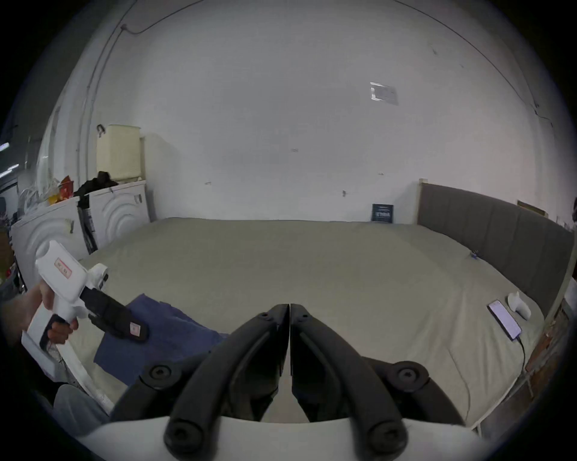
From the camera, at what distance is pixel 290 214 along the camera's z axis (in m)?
1.175

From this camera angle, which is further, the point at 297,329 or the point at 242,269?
the point at 242,269

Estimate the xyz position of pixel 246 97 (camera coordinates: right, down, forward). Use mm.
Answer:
(-297, -934, 931)

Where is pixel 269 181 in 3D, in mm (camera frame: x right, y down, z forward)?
(-130, -336, 1114)

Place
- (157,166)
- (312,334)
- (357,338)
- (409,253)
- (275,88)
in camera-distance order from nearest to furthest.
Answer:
1. (312,334)
2. (357,338)
3. (409,253)
4. (275,88)
5. (157,166)

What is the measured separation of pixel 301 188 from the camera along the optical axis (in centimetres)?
111.5

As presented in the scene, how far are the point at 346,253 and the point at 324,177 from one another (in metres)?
0.634

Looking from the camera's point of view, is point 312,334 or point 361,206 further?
point 361,206

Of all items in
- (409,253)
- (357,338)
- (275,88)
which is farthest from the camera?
(275,88)

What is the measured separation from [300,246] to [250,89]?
1122 millimetres

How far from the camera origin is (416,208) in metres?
1.051

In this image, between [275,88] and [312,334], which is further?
[275,88]

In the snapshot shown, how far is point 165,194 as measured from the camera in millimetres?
1181

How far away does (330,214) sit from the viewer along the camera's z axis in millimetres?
1159

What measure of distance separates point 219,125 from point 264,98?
0.369 m

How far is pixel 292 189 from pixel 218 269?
770 millimetres

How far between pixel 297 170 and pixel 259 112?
0.495 metres

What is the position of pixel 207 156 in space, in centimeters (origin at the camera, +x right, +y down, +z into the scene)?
(-58.9, -54.2, 107.8)

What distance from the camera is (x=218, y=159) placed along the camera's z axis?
1.083 meters

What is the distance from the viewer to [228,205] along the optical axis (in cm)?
118.1

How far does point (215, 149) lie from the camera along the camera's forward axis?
1062 mm

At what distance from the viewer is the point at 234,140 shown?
1.036m

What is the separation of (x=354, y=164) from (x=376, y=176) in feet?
0.582
